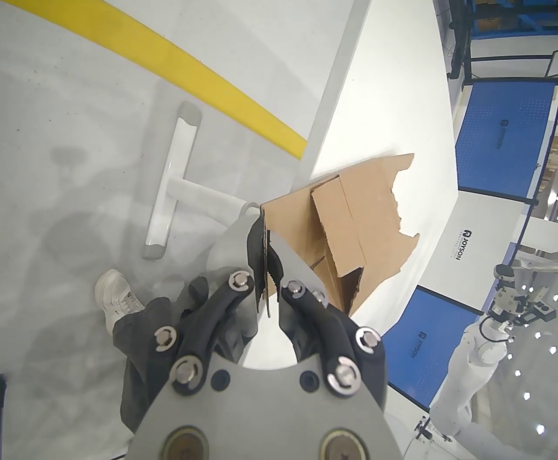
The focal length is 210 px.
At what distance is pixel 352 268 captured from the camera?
6.45 inches

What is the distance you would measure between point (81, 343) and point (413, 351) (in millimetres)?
3605

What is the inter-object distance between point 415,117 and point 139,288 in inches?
32.29

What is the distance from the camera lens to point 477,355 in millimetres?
551

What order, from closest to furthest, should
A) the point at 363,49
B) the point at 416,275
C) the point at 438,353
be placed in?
1. the point at 363,49
2. the point at 416,275
3. the point at 438,353

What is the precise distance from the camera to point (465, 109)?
268.7 cm

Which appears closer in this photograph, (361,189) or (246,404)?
(246,404)

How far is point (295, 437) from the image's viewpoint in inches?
1.81

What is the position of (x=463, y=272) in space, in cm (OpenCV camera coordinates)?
(249.6, 48.8, 251.1)

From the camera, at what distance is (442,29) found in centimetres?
169.1

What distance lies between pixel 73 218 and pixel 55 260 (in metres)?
0.123

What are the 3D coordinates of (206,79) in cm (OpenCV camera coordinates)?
(-18.7, -48.0, 62.6)

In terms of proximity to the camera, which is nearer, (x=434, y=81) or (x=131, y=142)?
(x=434, y=81)

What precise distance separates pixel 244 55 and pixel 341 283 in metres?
0.823

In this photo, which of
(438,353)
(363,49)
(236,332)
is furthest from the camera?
(438,353)

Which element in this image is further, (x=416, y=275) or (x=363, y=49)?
(x=416, y=275)

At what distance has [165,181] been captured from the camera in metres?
0.643

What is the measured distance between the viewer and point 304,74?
2.852 ft

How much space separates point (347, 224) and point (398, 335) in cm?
362.0

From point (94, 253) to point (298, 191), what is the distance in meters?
0.682

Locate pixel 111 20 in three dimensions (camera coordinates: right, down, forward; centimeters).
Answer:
(-37.1, -51.1, 43.9)

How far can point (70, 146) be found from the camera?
477 millimetres

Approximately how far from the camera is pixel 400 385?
2.793 meters
